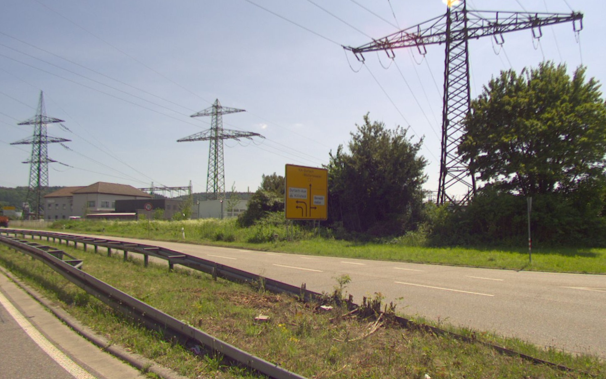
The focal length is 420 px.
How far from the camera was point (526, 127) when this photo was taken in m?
24.7

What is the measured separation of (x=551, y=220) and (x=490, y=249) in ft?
12.9

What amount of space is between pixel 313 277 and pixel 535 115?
77.7 ft

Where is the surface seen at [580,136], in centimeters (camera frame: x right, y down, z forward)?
(1727, -321, 2523)

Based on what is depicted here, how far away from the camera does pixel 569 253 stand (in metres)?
20.2

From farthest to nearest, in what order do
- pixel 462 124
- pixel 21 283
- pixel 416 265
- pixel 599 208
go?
1. pixel 462 124
2. pixel 599 208
3. pixel 416 265
4. pixel 21 283

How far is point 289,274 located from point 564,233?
57.8 feet

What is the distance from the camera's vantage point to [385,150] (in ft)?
101

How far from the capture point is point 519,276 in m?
13.7

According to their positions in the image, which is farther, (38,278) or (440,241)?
(440,241)

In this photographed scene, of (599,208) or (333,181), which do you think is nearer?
(599,208)

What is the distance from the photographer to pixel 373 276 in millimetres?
13261

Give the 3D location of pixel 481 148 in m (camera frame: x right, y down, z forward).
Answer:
(11.49, -2.54, 26.48)

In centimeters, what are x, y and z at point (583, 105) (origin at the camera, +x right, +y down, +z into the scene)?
(1672, -487, 2428)

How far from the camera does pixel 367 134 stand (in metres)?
33.0

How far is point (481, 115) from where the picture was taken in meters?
26.9

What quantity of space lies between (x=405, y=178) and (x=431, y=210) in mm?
2821

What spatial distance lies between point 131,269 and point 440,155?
27.5 m

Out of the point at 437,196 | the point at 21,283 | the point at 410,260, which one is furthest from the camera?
the point at 437,196

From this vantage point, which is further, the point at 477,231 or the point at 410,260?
the point at 477,231

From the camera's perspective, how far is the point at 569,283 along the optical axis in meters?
12.2

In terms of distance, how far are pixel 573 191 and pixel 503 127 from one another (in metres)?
6.11

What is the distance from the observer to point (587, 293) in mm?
9733
